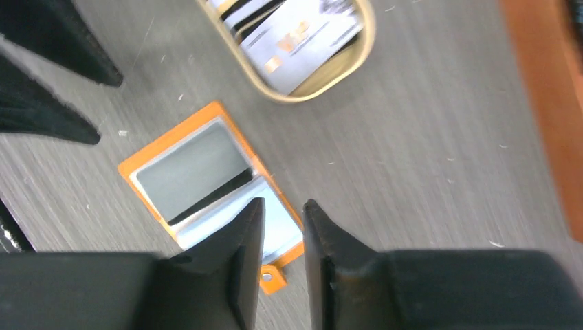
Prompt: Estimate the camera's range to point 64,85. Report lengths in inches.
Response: 9.6 in

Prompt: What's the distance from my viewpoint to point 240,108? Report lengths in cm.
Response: 26.1 cm

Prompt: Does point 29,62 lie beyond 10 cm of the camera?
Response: yes

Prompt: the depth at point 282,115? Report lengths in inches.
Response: 10.5 in

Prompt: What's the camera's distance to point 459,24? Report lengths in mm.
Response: 273 mm

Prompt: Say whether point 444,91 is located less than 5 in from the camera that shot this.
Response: no

